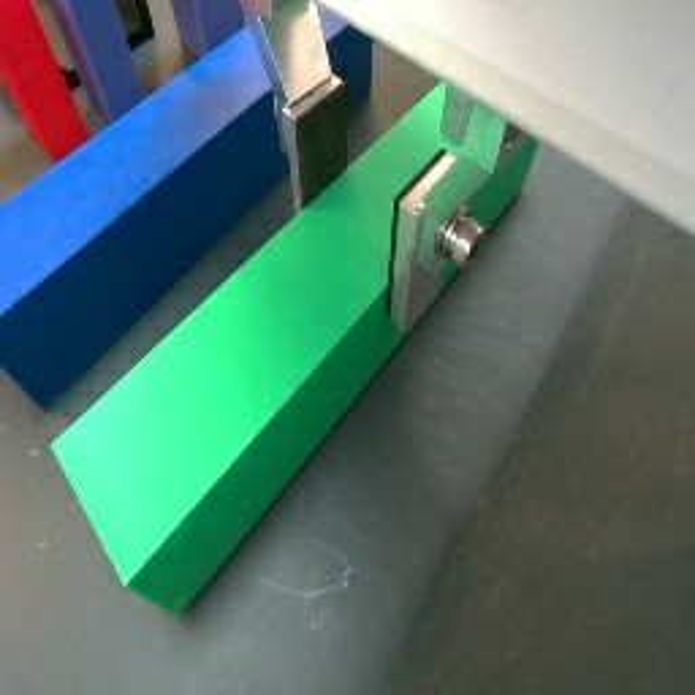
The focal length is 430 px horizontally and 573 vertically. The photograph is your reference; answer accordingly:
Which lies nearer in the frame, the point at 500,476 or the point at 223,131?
the point at 500,476

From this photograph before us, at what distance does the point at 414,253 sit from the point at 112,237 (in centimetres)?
10.5

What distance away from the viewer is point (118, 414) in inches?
4.88

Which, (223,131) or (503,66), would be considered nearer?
(503,66)

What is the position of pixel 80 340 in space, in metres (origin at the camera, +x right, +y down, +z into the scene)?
(-0.097, -0.002, 0.156)

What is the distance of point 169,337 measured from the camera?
0.135 meters

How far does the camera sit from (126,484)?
0.379 feet

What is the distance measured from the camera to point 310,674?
0.122 metres

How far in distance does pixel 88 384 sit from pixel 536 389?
0.563 feet

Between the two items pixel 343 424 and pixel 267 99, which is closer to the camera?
pixel 343 424

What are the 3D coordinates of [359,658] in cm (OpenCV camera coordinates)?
(0.6, 6.9, 12.3)

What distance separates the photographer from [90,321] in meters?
0.156

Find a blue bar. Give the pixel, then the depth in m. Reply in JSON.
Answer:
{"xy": [137, 221], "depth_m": 0.154}

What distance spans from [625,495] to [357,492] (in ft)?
0.253

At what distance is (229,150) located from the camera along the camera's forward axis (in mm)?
175

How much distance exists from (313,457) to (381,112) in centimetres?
15.5

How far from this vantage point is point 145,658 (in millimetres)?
124

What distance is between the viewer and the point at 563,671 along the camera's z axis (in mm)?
88
